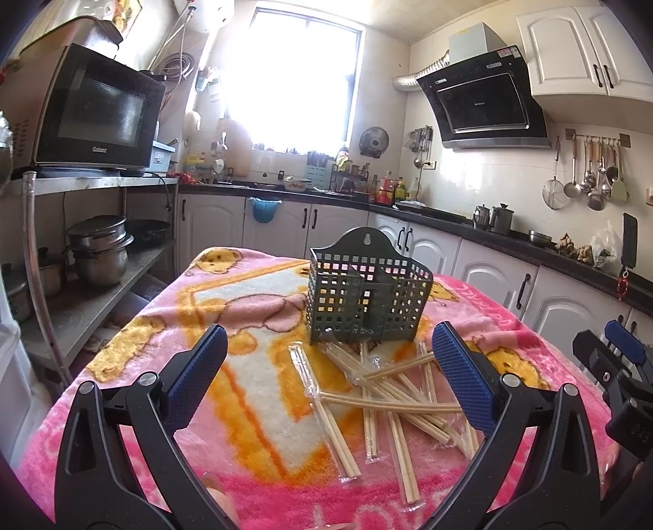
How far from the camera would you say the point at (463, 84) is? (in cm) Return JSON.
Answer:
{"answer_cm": 110.7}
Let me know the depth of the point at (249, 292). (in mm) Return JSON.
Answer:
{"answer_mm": 473}
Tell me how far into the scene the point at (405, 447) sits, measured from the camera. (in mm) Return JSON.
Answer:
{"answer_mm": 177}
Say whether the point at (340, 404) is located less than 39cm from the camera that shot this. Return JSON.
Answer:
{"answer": true}
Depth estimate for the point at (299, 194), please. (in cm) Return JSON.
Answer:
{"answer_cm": 151.1}
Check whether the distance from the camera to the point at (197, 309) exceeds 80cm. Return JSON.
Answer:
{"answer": false}
